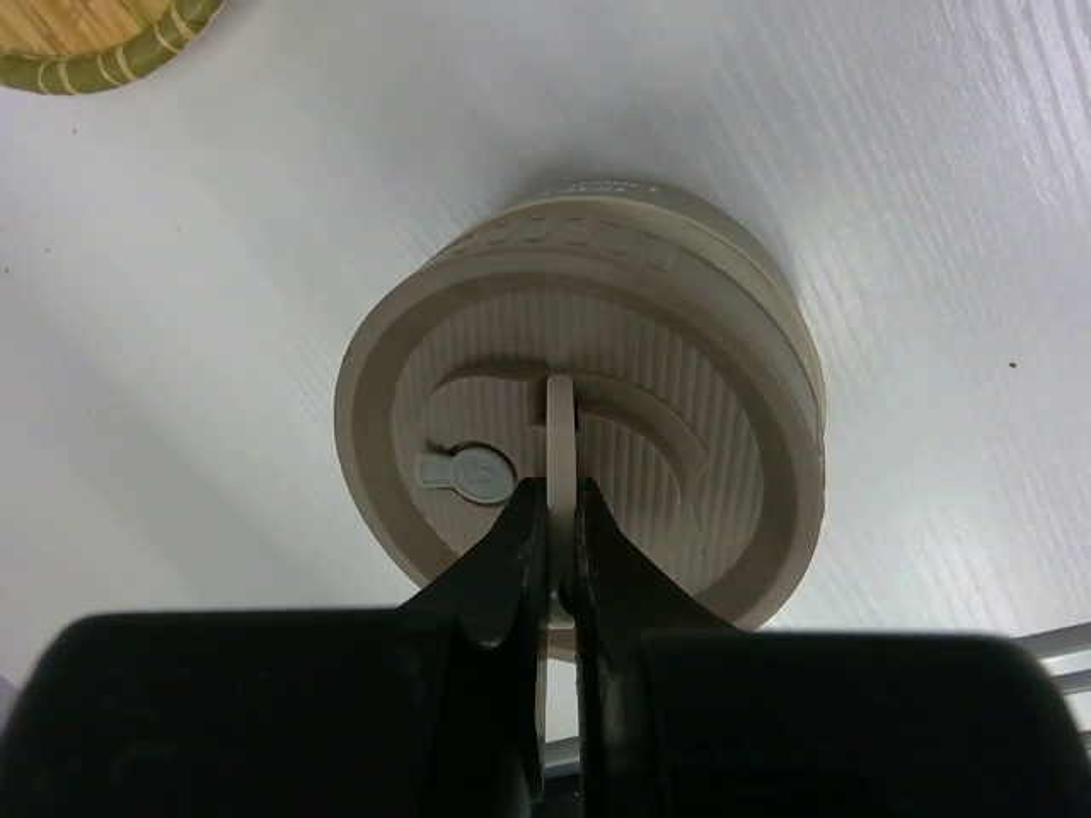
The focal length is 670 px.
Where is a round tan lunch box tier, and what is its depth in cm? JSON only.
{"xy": [626, 288], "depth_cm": 12.5}
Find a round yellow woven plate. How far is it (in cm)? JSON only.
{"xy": [62, 46], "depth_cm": 18.6}
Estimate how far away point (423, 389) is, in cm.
15.0
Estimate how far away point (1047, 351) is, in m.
0.182
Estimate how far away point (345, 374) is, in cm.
14.9
